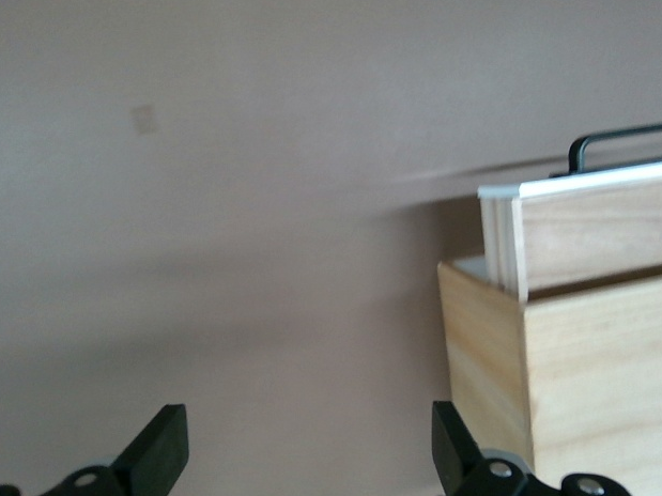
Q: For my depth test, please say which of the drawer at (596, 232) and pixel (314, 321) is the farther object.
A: pixel (314, 321)
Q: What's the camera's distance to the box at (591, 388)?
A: 35.5 cm
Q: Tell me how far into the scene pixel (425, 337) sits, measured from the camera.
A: 54.5 cm
